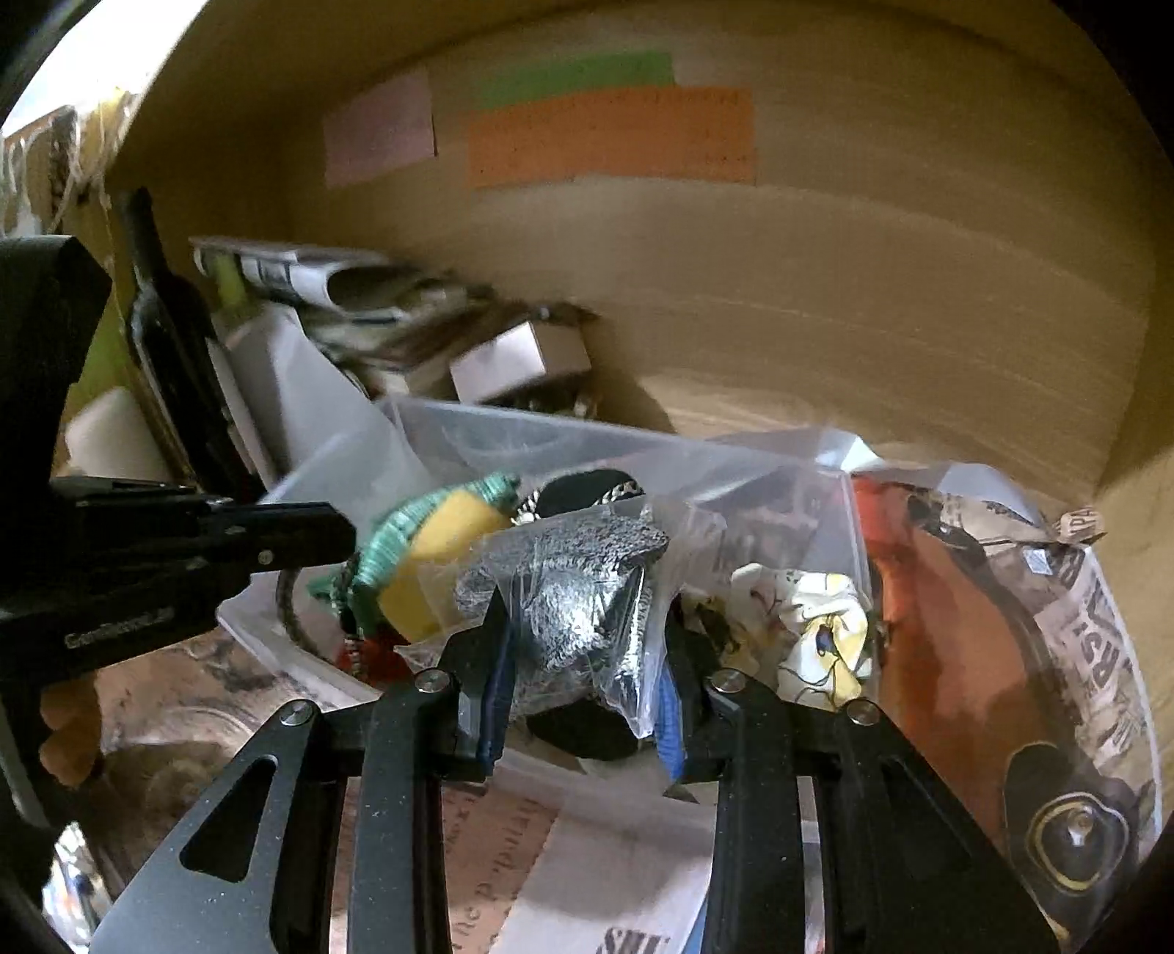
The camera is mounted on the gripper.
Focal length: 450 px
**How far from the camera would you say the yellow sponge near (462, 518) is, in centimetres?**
About 17.4 cm

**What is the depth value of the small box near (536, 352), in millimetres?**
About 267 mm

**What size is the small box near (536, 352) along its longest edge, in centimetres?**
About 9.4 cm

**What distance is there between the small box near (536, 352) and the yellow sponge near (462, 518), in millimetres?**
About 133 mm

